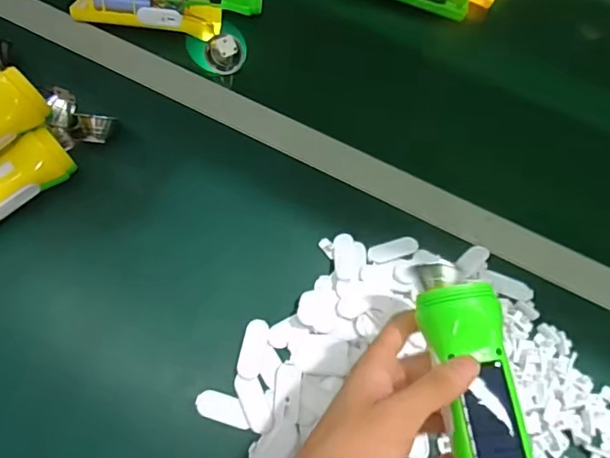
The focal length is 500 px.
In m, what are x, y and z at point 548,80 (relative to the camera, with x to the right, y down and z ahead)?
(0.444, -0.275, 0.929)

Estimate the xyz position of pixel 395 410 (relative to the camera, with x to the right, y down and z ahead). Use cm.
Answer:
(4.9, 9.9, 28.3)

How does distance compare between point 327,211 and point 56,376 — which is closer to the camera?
point 56,376

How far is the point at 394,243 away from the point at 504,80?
62.6cm

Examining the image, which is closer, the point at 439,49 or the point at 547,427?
the point at 547,427

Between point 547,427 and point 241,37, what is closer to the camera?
point 547,427

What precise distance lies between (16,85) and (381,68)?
35.2cm

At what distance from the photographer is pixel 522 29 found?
90.7 cm

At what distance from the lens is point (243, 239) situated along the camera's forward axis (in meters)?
0.474

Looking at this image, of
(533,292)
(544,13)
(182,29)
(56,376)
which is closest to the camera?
(56,376)

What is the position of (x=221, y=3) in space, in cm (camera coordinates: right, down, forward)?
(-10.0, -26.6, 56.6)

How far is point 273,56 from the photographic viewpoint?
55.4 cm

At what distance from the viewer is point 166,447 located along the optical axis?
39.5 centimetres

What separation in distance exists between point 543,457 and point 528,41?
752 millimetres

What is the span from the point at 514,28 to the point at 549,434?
743mm

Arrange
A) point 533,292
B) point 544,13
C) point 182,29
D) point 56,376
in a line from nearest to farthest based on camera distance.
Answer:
point 56,376, point 533,292, point 182,29, point 544,13

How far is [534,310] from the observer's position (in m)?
0.460

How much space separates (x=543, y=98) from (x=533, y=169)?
13.4 centimetres

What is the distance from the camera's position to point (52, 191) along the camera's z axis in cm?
44.7

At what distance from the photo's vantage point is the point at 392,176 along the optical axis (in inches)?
20.30

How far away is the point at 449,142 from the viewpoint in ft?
3.255

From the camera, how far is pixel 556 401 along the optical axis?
0.430 meters

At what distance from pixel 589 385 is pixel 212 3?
541 mm
